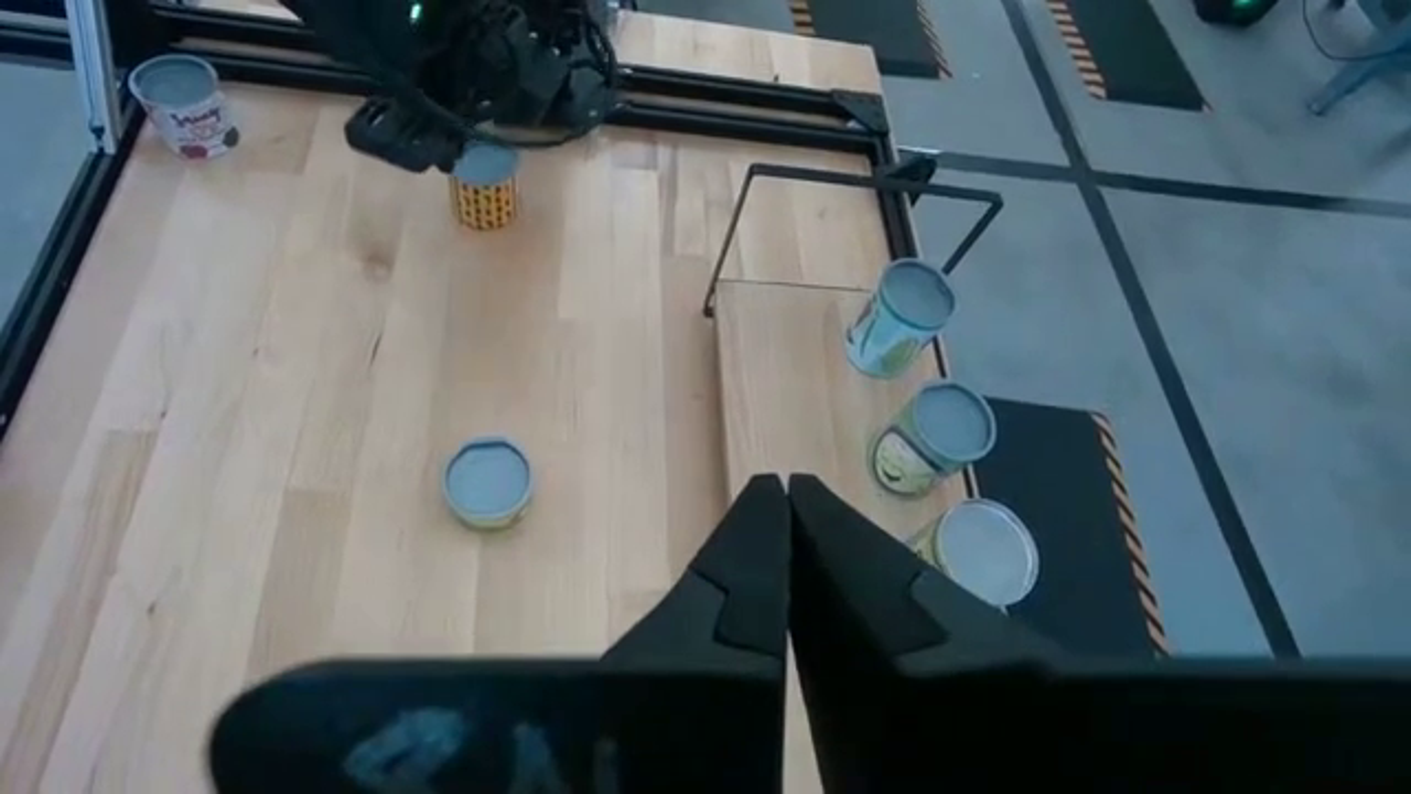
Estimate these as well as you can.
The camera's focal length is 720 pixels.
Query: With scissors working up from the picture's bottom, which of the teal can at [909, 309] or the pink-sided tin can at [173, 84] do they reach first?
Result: The teal can
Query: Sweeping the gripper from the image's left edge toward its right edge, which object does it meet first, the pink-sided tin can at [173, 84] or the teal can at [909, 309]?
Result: The pink-sided tin can
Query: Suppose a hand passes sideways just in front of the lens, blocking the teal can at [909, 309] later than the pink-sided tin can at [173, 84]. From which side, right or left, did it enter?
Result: Left
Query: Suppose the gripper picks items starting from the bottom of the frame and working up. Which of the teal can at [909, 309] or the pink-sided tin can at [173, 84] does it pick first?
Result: The teal can
